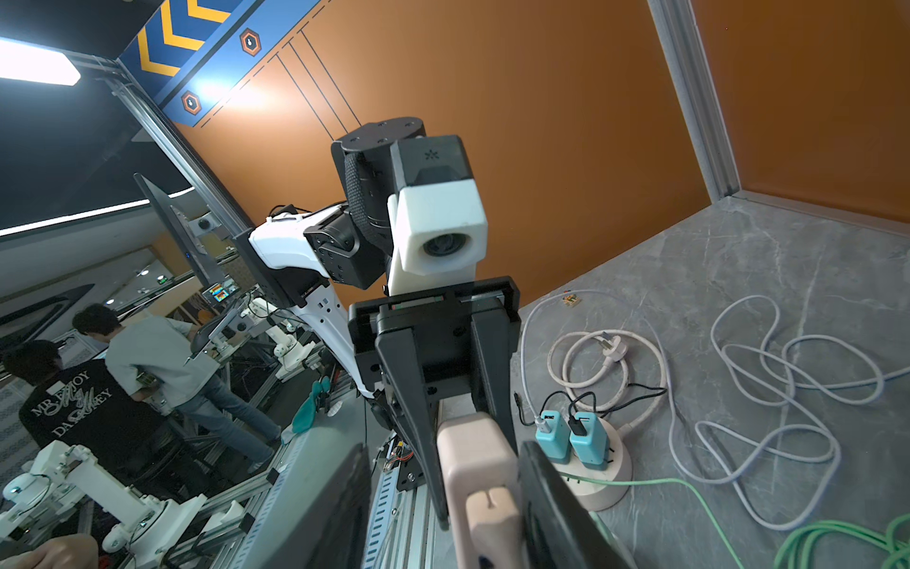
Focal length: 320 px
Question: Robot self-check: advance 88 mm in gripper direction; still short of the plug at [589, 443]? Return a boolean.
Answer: true

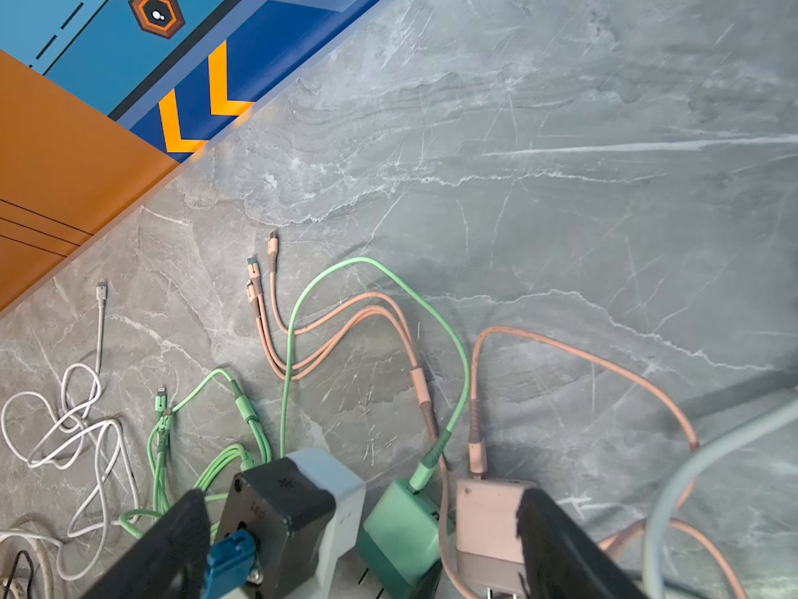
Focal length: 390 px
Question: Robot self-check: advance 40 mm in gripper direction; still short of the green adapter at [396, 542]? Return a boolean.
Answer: true

